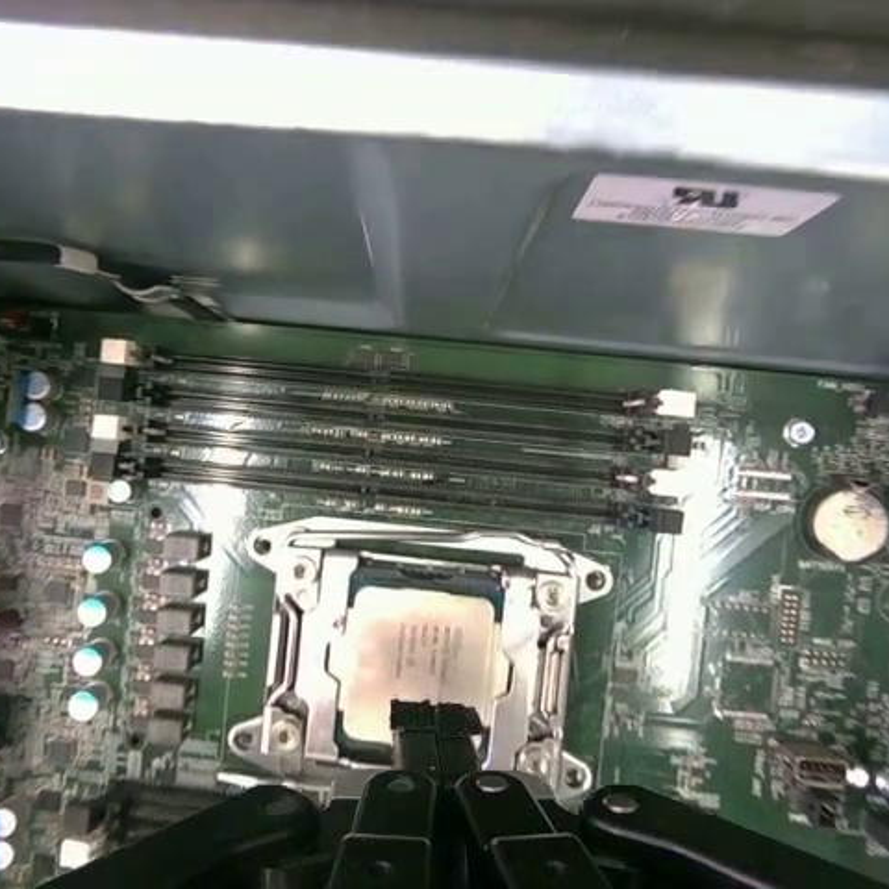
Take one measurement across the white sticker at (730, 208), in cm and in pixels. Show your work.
Actual size ≈ 3.1 cm
Edge pixels: (584, 195), (816, 216)
Size in pixels = √((816 - 584)² + (216 - 195)²) = 233 px
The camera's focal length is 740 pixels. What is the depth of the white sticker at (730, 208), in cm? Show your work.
Depth = focal length × actual size / size in pixels = 740 × 3.1 / 233 = 9.8 cm
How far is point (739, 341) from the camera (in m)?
0.178
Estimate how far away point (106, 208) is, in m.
0.134
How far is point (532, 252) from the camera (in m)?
0.127
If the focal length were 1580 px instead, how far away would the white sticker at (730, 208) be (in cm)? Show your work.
Depth = focal length × actual size / size in pixels = 1580 × 3.1 / 233 = 21.0 cm
